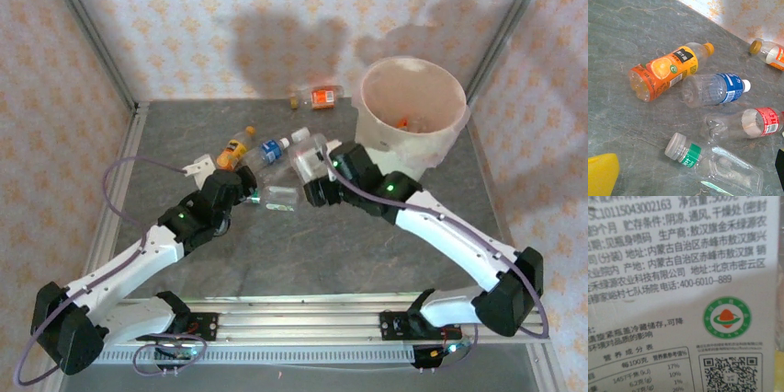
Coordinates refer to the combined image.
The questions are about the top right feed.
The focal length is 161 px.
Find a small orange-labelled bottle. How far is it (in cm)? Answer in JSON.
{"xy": [776, 55], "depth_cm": 48.1}
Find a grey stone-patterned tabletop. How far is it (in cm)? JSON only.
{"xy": [603, 102], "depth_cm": 26.9}
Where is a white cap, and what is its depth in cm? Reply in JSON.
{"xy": [746, 86], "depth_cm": 36.7}
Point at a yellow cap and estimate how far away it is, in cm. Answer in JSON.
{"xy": [709, 48], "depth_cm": 36.9}
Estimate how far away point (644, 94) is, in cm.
27.0
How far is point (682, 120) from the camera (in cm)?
31.4
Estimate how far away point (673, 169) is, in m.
0.267
